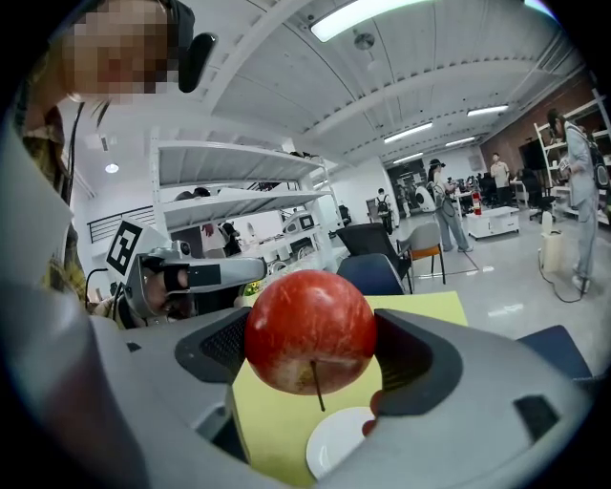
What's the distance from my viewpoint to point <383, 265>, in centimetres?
It's about 75.6 cm away.
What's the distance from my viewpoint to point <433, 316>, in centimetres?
It's about 31.0 cm away.
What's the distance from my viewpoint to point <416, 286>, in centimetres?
It's about 154.2 cm away.
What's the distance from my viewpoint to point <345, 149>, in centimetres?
It's about 386.9 cm away.
